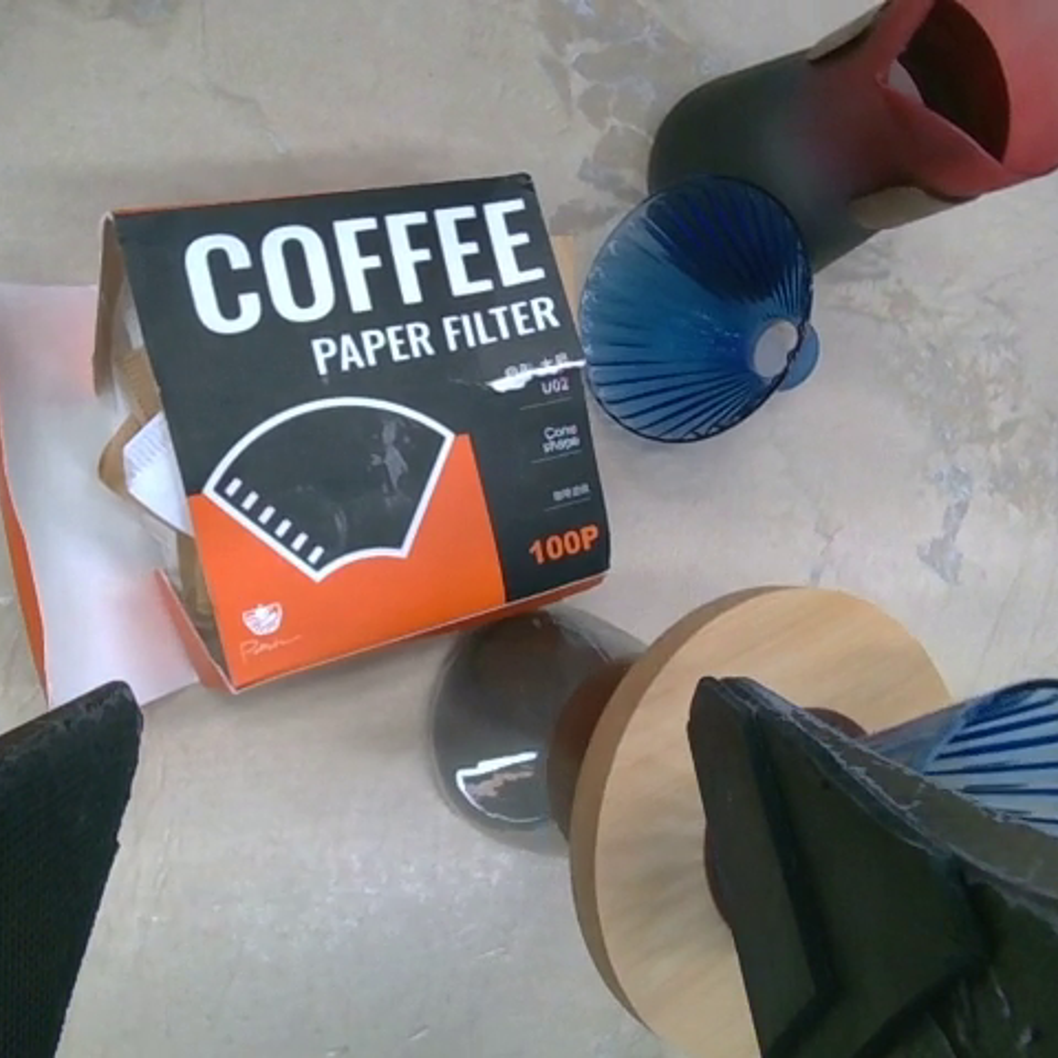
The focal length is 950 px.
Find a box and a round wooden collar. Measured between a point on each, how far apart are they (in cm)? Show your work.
Box: pixel (347, 461), depth ≈ 27.4 cm
Round wooden collar: pixel (794, 638), depth ≈ 23.0 cm
Difference in the image plane ≈ 12.4 cm
Depth difference = 27.4 - 23.0 = 4.4 cm
Straight-line distance = sqrt(difference in the image plane^2 + depth difference^2) = sqrt(12.4^2 + 4.4^2) = 13.2 cm
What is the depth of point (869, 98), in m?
0.288
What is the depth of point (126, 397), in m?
0.280
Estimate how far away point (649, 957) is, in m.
0.212
